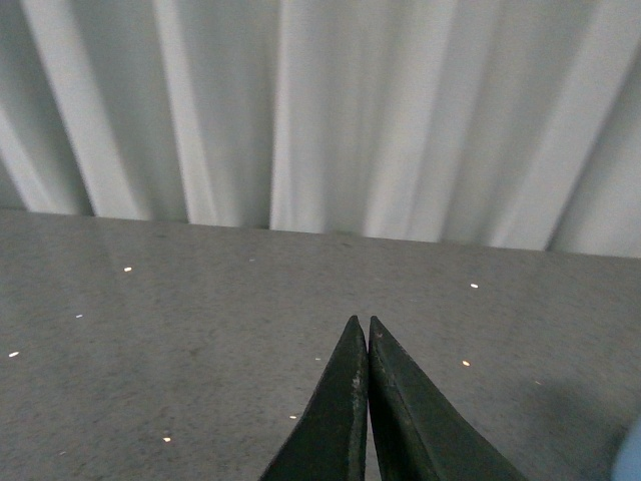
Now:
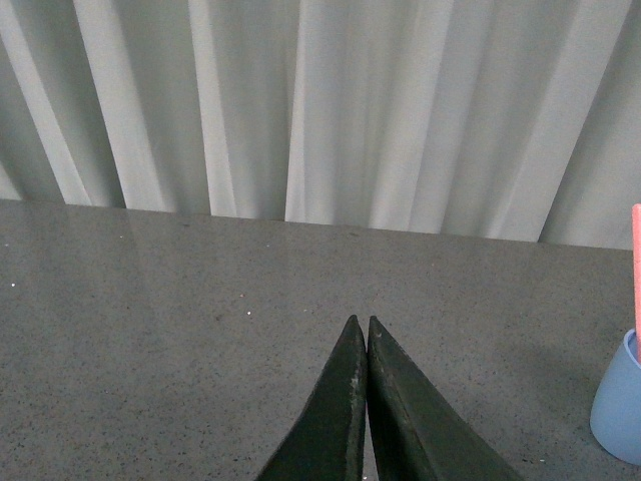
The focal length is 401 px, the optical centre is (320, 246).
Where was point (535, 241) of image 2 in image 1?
[543, 249]
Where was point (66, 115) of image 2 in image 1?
[21, 116]
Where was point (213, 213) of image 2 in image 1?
[192, 221]
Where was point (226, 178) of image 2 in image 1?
[205, 185]
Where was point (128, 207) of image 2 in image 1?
[98, 216]
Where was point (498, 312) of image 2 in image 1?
[504, 338]
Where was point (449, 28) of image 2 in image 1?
[453, 18]
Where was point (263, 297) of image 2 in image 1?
[246, 323]
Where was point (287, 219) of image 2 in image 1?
[273, 227]
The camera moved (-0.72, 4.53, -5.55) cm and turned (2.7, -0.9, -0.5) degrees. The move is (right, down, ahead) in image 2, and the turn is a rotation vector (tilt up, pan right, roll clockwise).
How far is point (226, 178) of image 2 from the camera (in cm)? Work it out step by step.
Match in image 1: (205, 185)
Lens distortion: small
Without the rotation = (205, 185) rotated by (-2.7, 0.9, 0.5) degrees = (213, 203)
Disparity in y = 203 − 178 = 25 px
Pixels from centre = 203 − 246 = -43 px
Depth = (focal length × move down − pixels from centre × move ahead) / disparity = (401 × 4.53 − (-43) × (-5.55)) / 25 = (1816.53 − 238.65) / 25 = 1577.88 / 25 = 63.1 cm
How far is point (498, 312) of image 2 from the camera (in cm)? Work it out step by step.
Match in image 1: (504, 338)
Lens distortion: small
Without the rotation = (504, 338) rotated by (-2.7, 0.9, 0.5) degrees = (513, 361)
Disparity in y = 361 − 312 = 49 px
Pixels from centre = 361 − 246 = 115 px
Depth = (focal length × move down − pixels from centre × move ahead) / disparity = (401 × 4.53 − 115 × (-5.55)) / 49 = (1816.53 − (-638.25)) / 49 = 2454.78 / 49 = 50.1 cm
